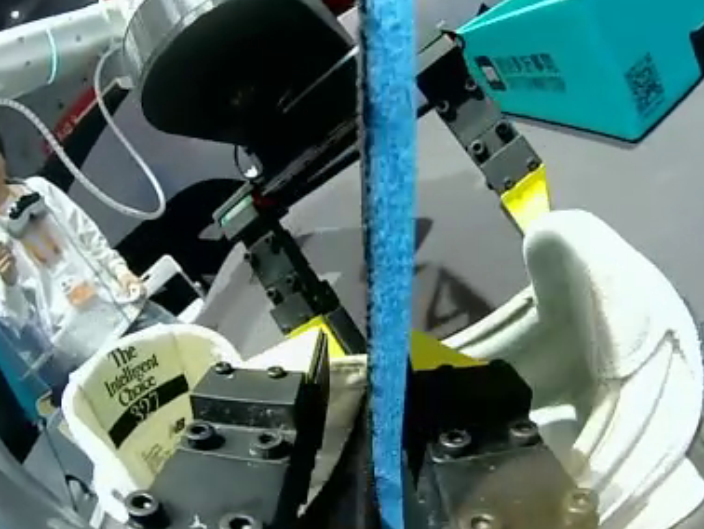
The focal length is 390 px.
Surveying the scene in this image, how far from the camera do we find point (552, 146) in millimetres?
372

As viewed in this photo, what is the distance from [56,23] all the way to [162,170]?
225.4 cm

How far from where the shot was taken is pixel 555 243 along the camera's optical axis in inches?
3.49

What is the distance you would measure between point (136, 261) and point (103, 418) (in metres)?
2.72

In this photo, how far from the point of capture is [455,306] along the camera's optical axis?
292 millimetres

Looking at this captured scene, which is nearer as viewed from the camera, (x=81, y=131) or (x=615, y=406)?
(x=615, y=406)

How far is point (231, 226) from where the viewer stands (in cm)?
18.1

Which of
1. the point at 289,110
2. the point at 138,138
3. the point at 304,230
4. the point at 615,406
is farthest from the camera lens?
the point at 138,138

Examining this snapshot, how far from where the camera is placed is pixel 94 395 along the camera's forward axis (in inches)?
3.55

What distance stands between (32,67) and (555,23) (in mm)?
633

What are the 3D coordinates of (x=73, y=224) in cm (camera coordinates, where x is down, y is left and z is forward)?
(-9.6, 102.4, 119.0)

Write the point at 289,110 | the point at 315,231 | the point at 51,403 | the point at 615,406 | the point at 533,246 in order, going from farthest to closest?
1. the point at 51,403
2. the point at 315,231
3. the point at 289,110
4. the point at 533,246
5. the point at 615,406

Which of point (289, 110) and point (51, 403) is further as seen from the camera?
point (51, 403)

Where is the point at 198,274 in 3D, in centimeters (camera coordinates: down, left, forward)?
(9.0, 94.6, 232.4)

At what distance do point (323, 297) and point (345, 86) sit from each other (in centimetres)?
9.2

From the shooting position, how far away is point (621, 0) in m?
0.21

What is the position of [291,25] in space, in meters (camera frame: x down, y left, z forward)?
(-0.076, 0.020, 0.108)

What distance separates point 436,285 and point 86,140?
307.7 centimetres

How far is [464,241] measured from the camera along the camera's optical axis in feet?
1.16

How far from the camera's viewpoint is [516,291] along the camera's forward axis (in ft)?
0.85

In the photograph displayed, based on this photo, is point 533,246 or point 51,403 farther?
point 51,403

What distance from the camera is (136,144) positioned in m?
2.36

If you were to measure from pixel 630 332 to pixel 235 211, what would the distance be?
0.17 metres
